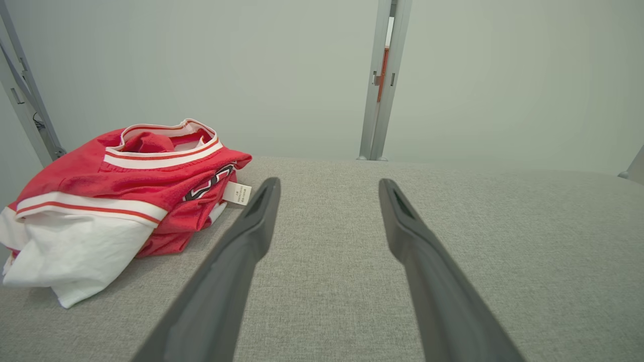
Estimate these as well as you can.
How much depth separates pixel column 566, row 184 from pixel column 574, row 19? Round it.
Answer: Looks like 18 cm.
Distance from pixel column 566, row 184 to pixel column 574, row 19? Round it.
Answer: About 53 cm, straight-line.
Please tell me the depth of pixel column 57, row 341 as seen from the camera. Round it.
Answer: I'd estimate 18 cm.
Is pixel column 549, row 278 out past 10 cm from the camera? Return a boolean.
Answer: True
